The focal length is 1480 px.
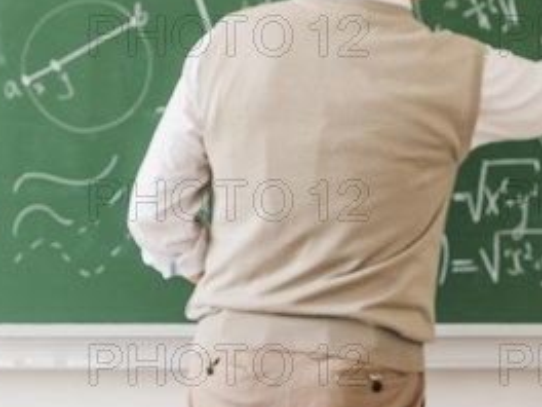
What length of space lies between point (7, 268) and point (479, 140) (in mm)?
980

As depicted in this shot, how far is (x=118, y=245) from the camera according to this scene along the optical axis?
297 cm

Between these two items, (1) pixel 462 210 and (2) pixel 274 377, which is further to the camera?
(1) pixel 462 210

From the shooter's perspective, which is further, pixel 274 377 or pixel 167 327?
pixel 167 327

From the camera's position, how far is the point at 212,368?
2466 mm

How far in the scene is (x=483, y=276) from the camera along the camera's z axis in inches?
118

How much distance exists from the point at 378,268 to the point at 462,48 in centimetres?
41

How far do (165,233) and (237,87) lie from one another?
0.34 meters

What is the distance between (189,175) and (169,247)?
150 millimetres

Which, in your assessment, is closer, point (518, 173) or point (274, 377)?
point (274, 377)

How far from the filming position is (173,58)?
2992mm

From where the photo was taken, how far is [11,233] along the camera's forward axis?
2.96 metres

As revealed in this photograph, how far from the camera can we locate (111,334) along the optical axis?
2940 millimetres

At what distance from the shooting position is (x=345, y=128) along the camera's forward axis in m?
2.43

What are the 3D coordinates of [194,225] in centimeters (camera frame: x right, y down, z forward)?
(-14, 4, 269)

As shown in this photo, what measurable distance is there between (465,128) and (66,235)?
34.7 inches

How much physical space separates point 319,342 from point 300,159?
0.30 meters

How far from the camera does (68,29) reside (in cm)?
299

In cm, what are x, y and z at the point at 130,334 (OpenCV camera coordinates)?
(-28, 26, 294)

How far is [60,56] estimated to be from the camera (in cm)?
298

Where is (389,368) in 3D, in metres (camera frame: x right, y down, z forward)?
(0.20, 0.28, 2.45)
